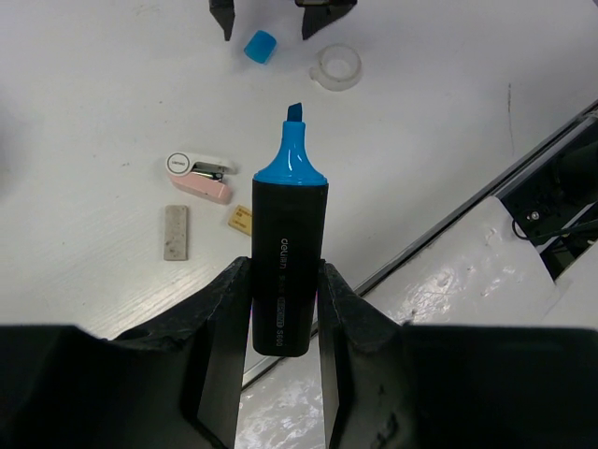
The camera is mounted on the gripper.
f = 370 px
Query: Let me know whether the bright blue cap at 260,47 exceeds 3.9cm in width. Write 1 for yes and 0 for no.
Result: 0
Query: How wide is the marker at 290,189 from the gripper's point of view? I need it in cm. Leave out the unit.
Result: 2.6
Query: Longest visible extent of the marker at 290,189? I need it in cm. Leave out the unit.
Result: 9.7
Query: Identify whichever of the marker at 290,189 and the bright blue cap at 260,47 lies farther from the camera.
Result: bright blue cap
